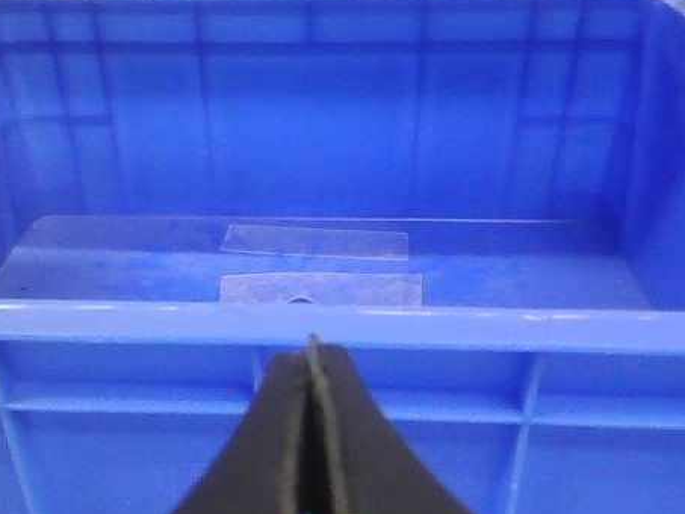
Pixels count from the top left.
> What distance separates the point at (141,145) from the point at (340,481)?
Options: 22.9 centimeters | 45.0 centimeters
45.0 centimeters
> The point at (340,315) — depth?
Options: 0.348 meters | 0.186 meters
0.186 meters
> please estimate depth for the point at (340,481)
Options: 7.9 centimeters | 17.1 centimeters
7.9 centimeters
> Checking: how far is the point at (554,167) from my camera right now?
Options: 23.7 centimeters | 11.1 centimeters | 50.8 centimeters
50.8 centimeters
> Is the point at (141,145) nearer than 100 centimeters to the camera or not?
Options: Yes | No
Yes
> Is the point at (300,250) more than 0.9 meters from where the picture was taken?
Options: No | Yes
No
